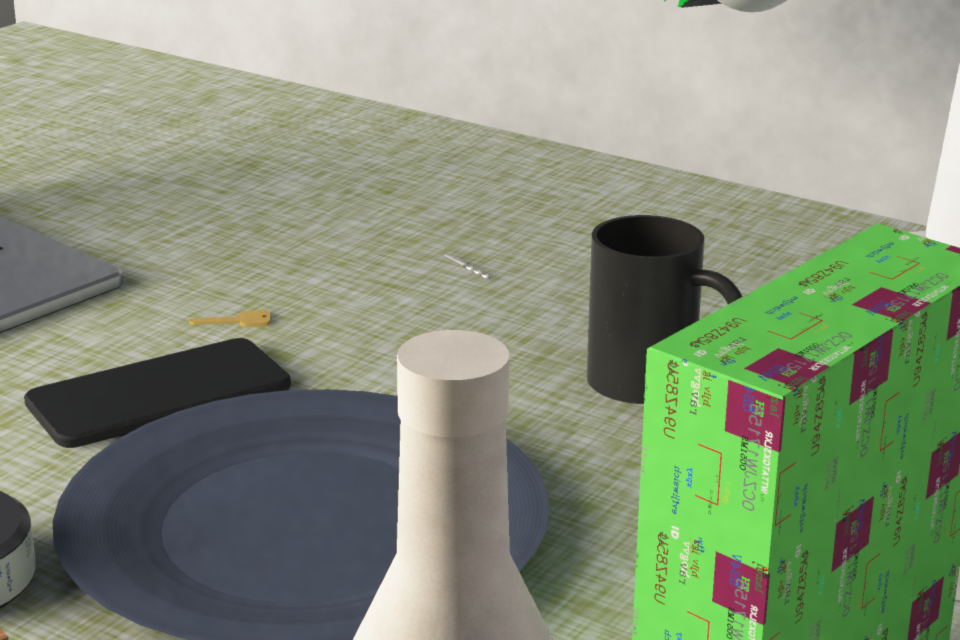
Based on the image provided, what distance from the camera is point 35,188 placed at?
1.414 metres

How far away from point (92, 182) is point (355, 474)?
0.518 meters

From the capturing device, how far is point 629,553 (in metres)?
0.945

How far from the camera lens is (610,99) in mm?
1473

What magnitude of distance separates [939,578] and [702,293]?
470mm

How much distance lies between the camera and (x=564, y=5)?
1465 mm

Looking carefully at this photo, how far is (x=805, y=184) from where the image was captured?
1400mm

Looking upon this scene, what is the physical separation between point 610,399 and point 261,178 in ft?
1.479

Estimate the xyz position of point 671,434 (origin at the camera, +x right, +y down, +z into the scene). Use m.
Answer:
(0.072, 0.043, 0.674)

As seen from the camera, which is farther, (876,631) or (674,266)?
(674,266)

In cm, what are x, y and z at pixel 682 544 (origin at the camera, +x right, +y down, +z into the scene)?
(7.7, 8.6, 68.8)

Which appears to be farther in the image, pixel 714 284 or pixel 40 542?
pixel 714 284

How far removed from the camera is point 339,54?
5.305 ft

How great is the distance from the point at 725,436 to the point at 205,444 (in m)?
0.446

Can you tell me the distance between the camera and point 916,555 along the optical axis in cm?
76.6

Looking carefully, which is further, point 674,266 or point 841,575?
point 674,266

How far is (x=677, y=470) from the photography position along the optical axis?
67.8cm
